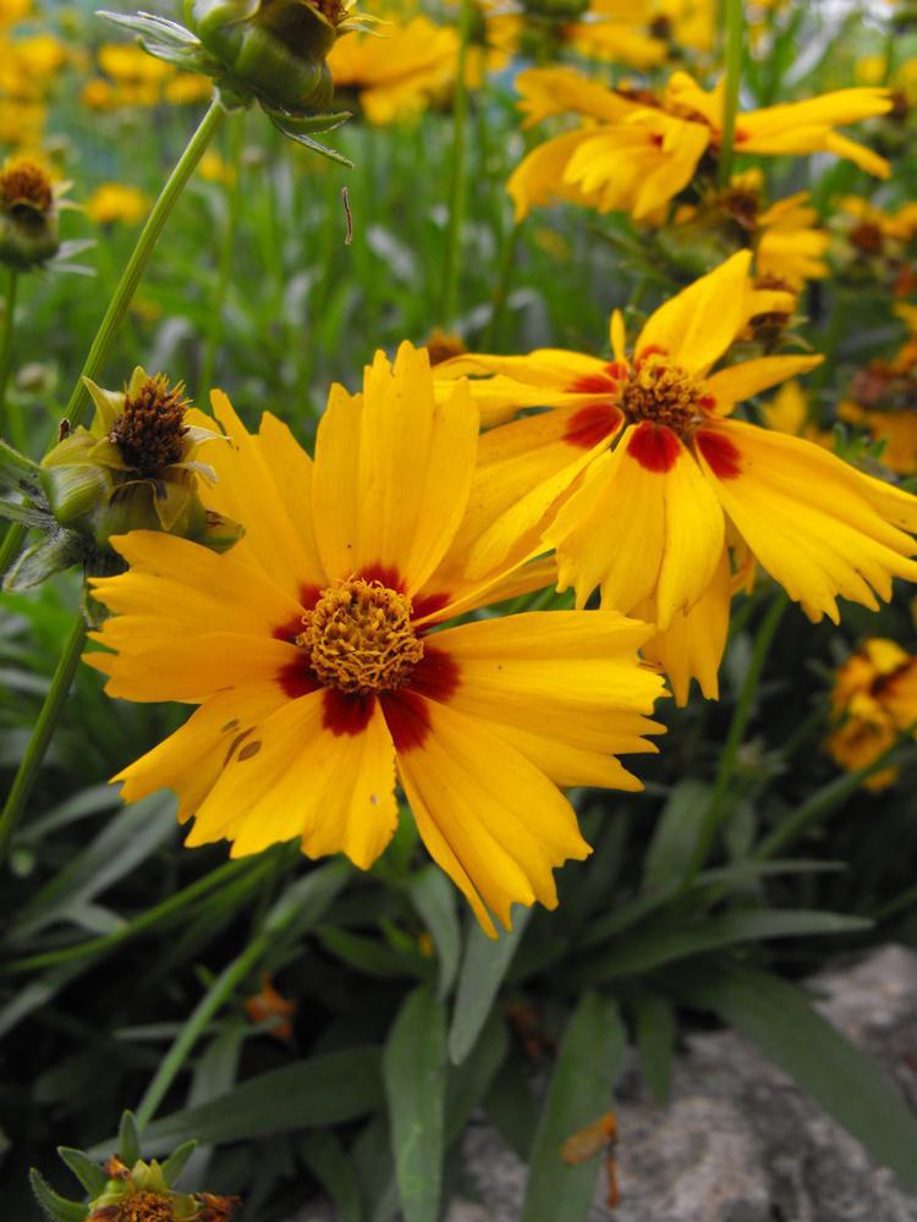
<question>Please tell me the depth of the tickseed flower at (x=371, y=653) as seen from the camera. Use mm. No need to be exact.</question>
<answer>185 mm</answer>
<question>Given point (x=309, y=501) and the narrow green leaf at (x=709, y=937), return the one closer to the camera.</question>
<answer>point (x=309, y=501)</answer>
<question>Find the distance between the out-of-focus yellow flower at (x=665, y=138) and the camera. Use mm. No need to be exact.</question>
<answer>227 mm</answer>
